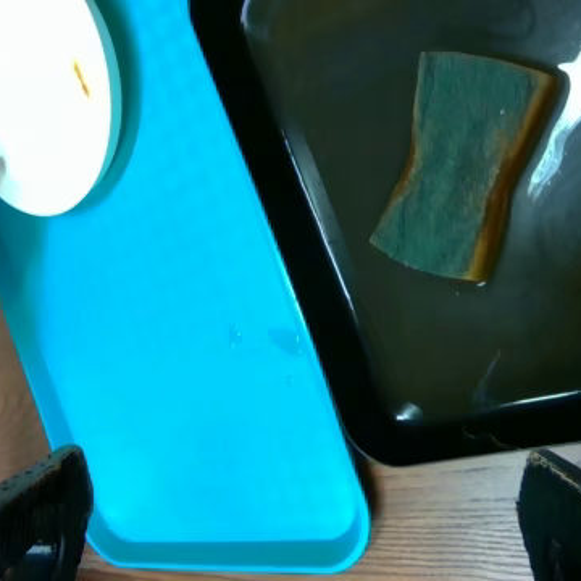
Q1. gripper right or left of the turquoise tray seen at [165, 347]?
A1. right

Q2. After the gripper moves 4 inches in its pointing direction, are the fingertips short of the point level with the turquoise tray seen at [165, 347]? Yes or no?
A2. yes

